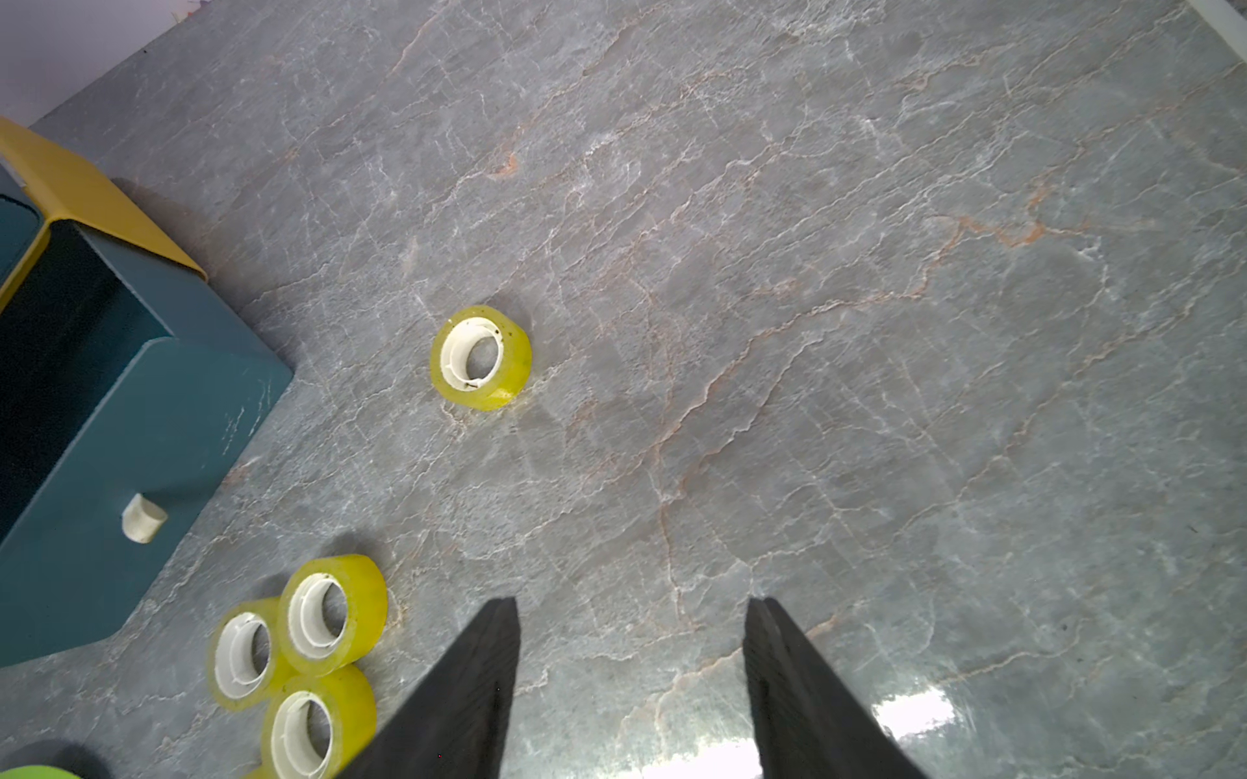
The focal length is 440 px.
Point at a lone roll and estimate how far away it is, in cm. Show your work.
Location: (517, 374)
Edge pixels: (438, 332), (522, 388)
Apparent span = sqrt((522 - 438)^2 + (388 - 332)^2) = 101 px
Actual span ≈ 5.2 cm
Depth = focal length * actual span / apparent span = 440 * 5.2 / 101 = 22.7 cm
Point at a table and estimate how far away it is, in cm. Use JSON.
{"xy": [878, 339], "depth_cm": 19.0}
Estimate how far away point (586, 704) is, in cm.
18.7
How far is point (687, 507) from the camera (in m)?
0.194
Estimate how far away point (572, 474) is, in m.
0.210
